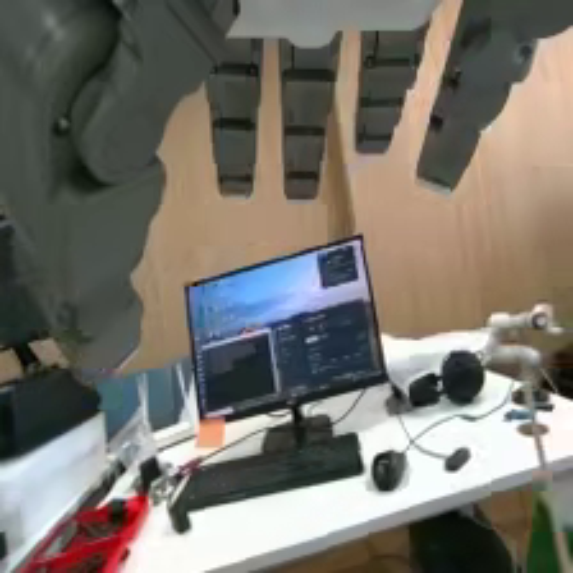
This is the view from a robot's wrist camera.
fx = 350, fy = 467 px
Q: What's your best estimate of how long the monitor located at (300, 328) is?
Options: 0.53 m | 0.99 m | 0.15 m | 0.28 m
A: 0.53 m
